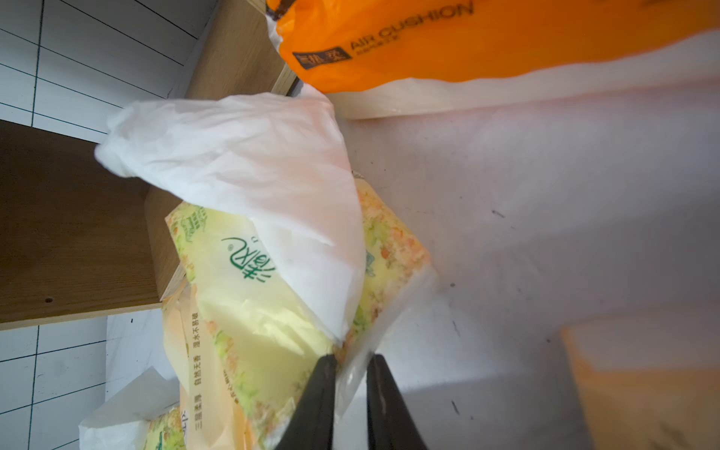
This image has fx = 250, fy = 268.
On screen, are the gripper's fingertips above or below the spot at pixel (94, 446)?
above
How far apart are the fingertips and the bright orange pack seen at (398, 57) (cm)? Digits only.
10.7
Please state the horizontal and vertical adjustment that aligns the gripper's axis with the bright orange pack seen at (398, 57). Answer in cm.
1.5 right, then 9.7 up
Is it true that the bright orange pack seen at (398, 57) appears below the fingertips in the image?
no
